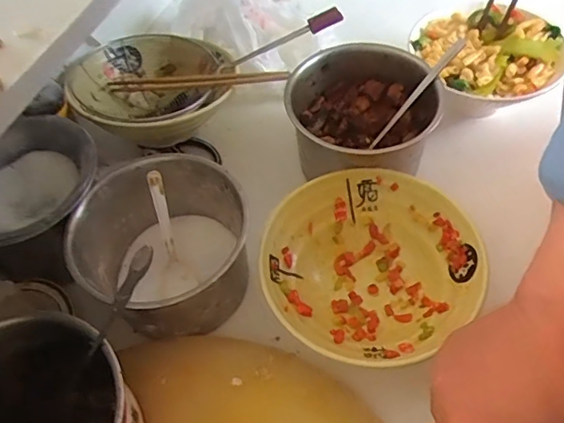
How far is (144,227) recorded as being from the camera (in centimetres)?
54.9

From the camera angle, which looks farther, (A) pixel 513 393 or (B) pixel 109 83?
(B) pixel 109 83

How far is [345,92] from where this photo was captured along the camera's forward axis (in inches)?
23.43

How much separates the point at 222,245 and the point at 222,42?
10.07 inches

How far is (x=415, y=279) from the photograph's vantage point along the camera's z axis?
0.50 meters

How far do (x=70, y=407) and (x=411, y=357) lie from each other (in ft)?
0.84

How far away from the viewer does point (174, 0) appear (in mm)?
802

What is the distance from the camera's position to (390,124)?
21.84 inches

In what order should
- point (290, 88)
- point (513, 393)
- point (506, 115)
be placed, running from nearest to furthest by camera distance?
point (513, 393) → point (290, 88) → point (506, 115)

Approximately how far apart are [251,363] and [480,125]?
38.3 centimetres

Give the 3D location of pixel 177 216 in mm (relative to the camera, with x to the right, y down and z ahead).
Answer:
(-110, 5, 558)

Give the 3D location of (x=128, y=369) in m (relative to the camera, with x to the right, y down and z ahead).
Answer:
(-0.134, 0.138, 0.460)

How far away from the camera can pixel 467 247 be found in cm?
46.3

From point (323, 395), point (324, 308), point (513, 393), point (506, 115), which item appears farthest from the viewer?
point (506, 115)

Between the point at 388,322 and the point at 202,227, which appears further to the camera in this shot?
the point at 202,227

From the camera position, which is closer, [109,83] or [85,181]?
[85,181]

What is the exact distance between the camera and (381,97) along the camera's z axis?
22.80 inches

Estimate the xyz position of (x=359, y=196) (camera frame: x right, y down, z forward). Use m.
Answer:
(0.077, -0.015, 0.520)

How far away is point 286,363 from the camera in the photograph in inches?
18.12

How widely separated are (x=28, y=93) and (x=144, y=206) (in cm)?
20.5

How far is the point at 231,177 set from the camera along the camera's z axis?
0.47m

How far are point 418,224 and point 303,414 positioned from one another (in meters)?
0.21

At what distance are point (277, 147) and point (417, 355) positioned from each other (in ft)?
1.30
